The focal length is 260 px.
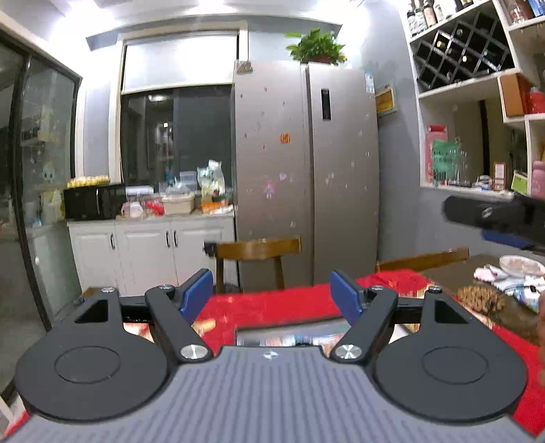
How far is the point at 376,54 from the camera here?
152.5 cm

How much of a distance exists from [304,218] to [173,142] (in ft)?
4.541

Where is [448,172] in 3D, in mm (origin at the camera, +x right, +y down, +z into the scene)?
(932, -253, 1139)

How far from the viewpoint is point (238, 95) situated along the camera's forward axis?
1.369m

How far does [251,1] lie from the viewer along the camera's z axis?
1.650m

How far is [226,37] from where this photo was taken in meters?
1.971

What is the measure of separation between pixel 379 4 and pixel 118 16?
214.7cm

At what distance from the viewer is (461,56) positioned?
0.809 metres

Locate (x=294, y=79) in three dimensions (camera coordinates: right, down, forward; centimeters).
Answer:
(13.3, -85.0, 140.9)

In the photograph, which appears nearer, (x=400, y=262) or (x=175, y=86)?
(x=400, y=262)

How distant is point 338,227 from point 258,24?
1.982 metres

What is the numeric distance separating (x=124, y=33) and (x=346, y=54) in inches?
83.23

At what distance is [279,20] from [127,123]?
1737 mm

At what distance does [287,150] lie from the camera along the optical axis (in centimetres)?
147.8

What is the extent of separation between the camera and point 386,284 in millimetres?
703

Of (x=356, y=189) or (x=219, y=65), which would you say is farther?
(x=219, y=65)

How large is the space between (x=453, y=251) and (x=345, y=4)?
214.8 cm

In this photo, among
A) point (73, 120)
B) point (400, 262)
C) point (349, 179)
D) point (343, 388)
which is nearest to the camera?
point (343, 388)

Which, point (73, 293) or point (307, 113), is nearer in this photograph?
point (307, 113)

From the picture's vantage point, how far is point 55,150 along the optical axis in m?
1.551

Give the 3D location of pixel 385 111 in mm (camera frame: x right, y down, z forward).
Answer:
(772, -747, 1555)

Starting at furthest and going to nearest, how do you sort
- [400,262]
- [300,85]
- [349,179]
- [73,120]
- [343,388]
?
1. [73,120]
2. [349,179]
3. [300,85]
4. [400,262]
5. [343,388]

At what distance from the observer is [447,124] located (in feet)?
3.898
